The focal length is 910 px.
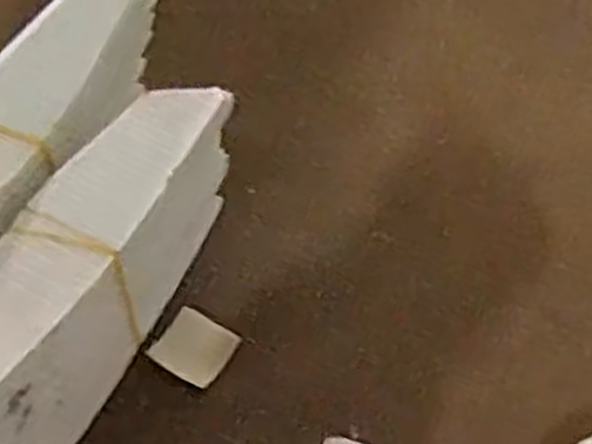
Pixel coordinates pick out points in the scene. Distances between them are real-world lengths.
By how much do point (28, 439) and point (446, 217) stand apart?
0.796 ft

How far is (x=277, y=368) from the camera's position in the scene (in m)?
0.445

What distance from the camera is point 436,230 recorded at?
1.602 ft

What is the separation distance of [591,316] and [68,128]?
272 millimetres

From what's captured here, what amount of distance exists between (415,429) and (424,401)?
0.60 inches

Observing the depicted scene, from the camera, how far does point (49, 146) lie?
1.370 ft

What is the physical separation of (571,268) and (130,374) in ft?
0.760

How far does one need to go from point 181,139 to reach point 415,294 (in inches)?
5.84

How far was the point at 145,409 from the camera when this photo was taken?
1.421 ft

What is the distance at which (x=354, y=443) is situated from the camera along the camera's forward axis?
1.376 ft

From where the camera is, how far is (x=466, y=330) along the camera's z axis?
1.505ft

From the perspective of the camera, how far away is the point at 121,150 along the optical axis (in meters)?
0.406

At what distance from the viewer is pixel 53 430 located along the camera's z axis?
0.404 meters

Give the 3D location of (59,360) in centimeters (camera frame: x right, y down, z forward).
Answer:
(-9.9, 5.8, 37.9)

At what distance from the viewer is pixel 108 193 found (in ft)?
1.298

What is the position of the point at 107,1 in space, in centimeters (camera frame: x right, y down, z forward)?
(-9.0, -10.4, 44.4)

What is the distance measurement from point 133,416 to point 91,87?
0.156m

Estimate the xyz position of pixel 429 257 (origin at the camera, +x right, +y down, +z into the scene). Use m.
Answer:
(0.070, 0.020, 0.480)
